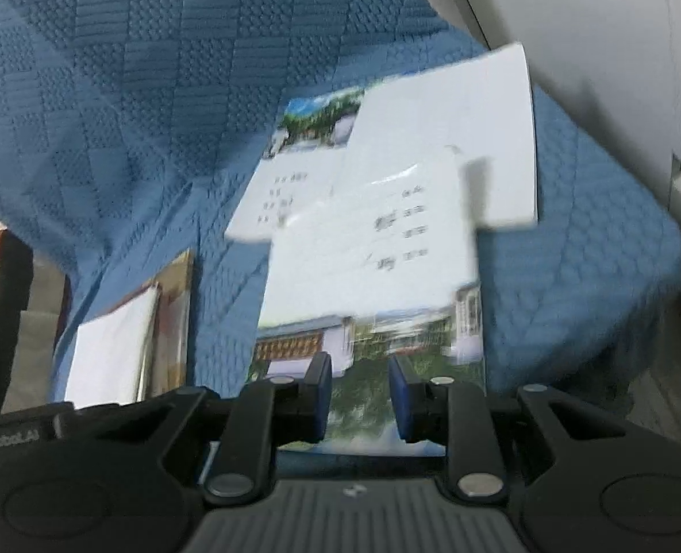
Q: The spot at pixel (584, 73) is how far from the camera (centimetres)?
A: 33 cm
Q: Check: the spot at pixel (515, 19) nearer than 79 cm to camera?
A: Yes
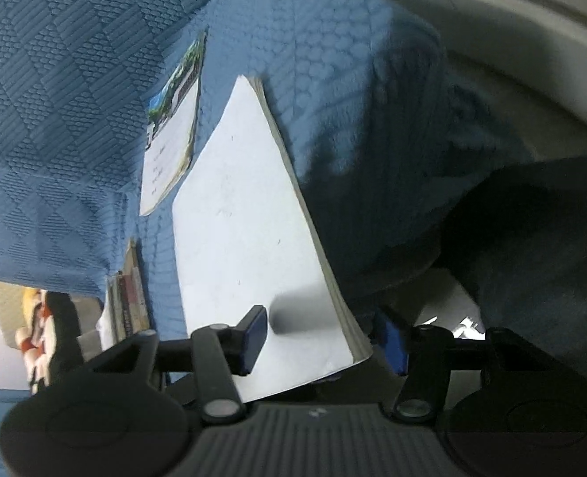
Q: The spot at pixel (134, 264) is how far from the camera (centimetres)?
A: 39 cm
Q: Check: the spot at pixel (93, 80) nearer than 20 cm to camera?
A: No
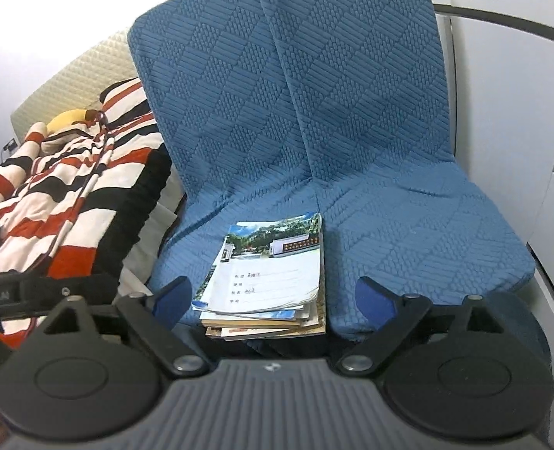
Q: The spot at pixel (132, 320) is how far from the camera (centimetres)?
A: 7 cm
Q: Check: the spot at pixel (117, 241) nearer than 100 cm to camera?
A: Yes
